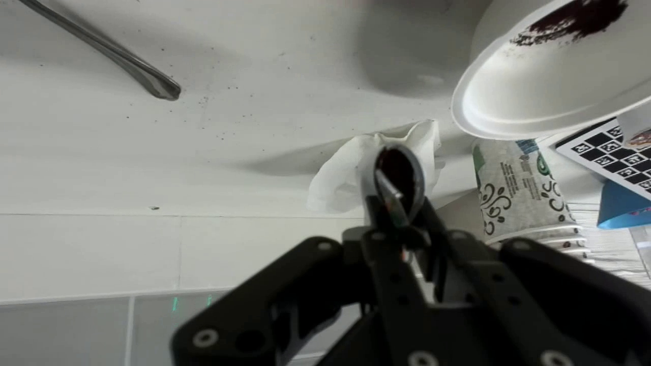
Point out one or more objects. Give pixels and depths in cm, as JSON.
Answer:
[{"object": "crumpled white paper", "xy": [337, 178], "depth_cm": 40.3}, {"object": "held cup", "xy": [370, 178], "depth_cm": 16.3}]

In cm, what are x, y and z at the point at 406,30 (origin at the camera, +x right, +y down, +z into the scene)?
(5.1, -10.0, 24.1)

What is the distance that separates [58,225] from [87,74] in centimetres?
30.7

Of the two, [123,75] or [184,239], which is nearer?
[123,75]

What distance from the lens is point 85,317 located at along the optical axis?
450mm

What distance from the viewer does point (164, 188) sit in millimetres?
436

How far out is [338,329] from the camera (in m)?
0.575

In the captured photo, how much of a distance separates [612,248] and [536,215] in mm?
534

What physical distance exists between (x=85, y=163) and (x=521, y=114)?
38.6 centimetres

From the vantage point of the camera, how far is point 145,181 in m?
0.412

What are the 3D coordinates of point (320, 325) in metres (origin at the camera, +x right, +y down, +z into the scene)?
(-0.002, 0.045, 0.119)

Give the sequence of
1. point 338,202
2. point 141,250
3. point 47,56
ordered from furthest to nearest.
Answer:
point 141,250 > point 338,202 > point 47,56

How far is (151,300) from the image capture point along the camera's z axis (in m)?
0.484

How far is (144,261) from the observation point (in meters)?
0.491

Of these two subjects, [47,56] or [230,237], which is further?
[230,237]

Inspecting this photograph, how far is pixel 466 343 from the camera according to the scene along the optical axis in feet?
0.273

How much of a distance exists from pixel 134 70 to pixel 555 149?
0.445 metres

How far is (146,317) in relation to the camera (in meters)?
0.475
